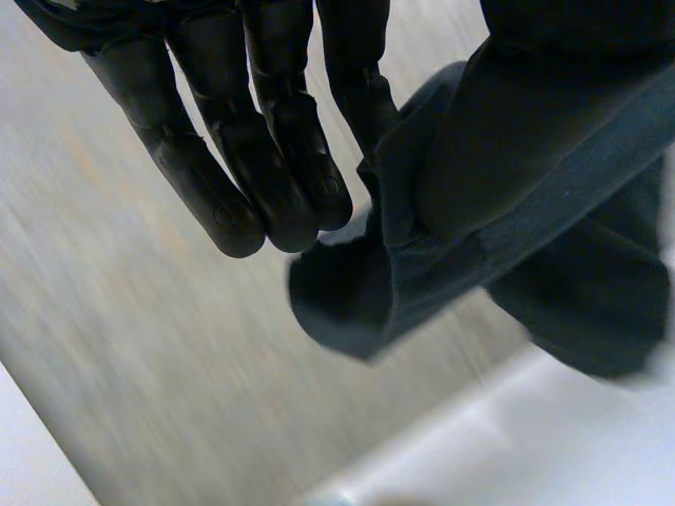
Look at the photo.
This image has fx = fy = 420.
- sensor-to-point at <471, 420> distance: 59.5 cm
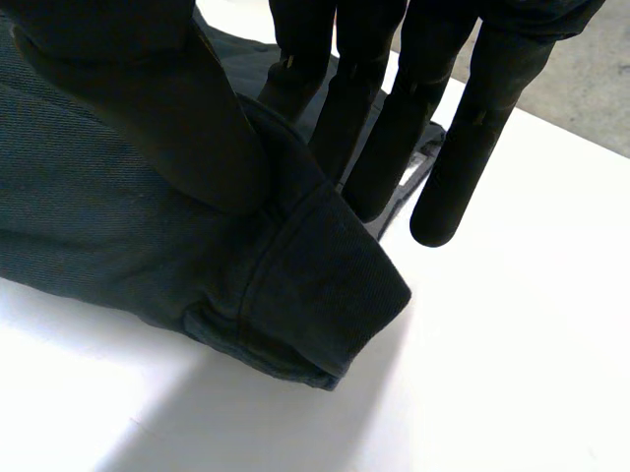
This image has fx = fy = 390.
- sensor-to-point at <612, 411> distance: 20.9 cm
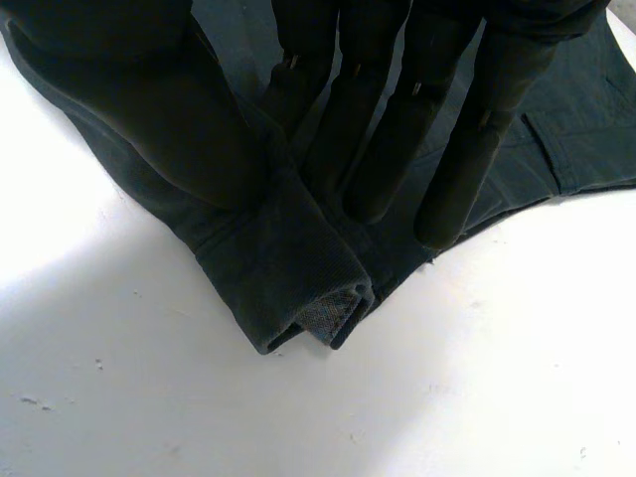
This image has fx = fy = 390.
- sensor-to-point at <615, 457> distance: 16.9 cm
